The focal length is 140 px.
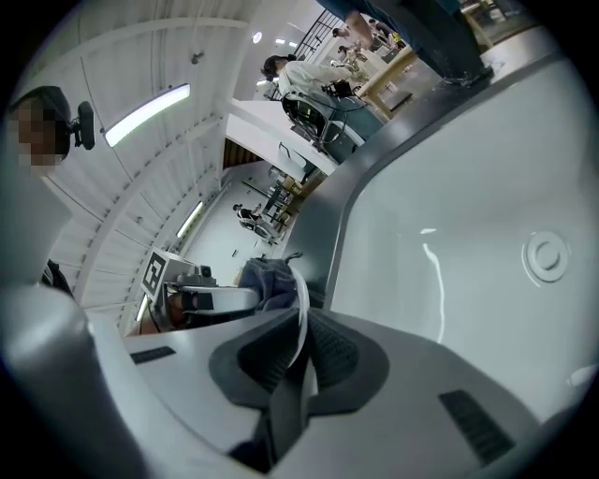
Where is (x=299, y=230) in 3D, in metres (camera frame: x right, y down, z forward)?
(-0.007, -0.016, 0.288)

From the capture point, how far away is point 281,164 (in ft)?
10.698

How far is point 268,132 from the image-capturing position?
229.1cm

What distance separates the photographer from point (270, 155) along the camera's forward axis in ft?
10.275

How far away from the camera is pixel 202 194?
336.3 cm

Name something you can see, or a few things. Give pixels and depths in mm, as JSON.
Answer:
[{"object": "cloth", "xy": [266, 280], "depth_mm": 147}]

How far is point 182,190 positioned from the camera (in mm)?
2619

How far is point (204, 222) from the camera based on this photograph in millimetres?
3981

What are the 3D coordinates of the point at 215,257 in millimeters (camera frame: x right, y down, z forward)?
(-2730, 609, 4023)

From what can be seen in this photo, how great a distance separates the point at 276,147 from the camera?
311.7 centimetres

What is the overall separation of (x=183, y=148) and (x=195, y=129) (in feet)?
1.549

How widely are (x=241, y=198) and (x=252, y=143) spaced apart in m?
2.012

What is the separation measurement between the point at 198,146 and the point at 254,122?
4.427 ft

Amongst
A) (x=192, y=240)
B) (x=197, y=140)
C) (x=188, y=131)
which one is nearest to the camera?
(x=188, y=131)

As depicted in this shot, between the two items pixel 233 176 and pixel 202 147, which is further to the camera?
pixel 233 176

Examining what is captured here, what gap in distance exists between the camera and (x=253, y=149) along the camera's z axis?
9.692 ft

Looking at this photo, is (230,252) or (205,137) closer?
(205,137)

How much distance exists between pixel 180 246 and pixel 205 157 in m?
2.675
